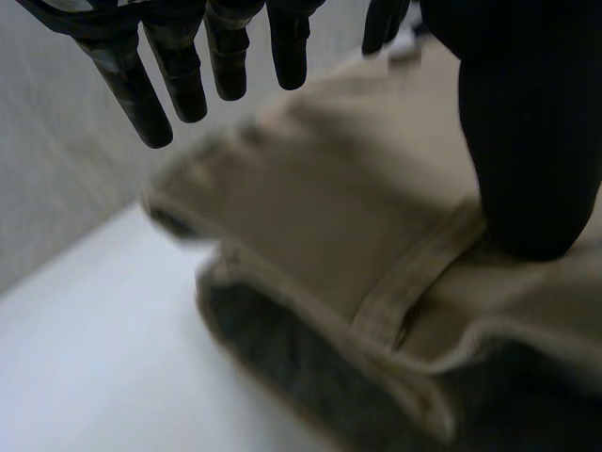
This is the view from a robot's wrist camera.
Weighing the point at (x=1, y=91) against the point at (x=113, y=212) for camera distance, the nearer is the point at (x=1, y=91).
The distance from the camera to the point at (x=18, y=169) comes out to 0.500 m.
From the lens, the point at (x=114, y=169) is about 0.573 m away.
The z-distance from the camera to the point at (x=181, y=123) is 0.623 m.
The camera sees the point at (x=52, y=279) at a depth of 0.477 m.
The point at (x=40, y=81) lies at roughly 0.501 m from the camera.
